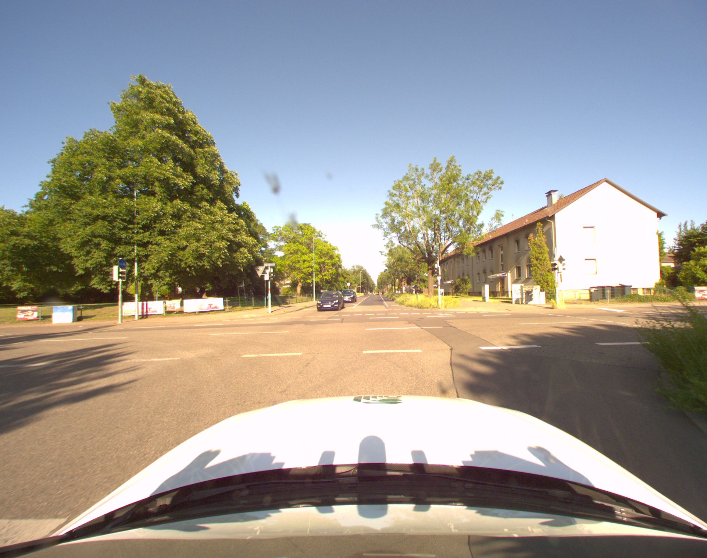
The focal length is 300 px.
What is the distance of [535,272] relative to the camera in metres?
21.0

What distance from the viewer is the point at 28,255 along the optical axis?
18534 mm

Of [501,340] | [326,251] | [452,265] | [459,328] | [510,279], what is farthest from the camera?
[452,265]

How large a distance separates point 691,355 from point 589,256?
1013 inches

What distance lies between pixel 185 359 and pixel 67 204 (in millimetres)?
17832

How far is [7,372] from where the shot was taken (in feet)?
21.8

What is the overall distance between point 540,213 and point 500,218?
790 centimetres

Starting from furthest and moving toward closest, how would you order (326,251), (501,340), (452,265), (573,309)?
(452,265), (326,251), (573,309), (501,340)

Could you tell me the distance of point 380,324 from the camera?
39.2 feet

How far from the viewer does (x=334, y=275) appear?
44.4m

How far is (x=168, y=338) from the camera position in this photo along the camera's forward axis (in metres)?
10.7

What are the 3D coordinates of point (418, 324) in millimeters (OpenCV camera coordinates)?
(2647, 1814, 11708)

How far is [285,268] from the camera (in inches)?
1780

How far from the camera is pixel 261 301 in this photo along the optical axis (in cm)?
3115

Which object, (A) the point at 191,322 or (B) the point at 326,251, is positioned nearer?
(A) the point at 191,322

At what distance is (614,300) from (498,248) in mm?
15472

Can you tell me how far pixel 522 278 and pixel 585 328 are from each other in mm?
22484

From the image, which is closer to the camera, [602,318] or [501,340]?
[501,340]

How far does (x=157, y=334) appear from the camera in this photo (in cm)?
1190

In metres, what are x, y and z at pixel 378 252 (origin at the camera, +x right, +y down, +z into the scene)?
(4.13, -4.11, 45.53)

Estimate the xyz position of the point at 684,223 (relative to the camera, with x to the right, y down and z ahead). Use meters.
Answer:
(55.18, -9.08, 45.47)

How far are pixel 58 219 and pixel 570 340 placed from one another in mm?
27149

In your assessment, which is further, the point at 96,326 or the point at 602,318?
the point at 96,326
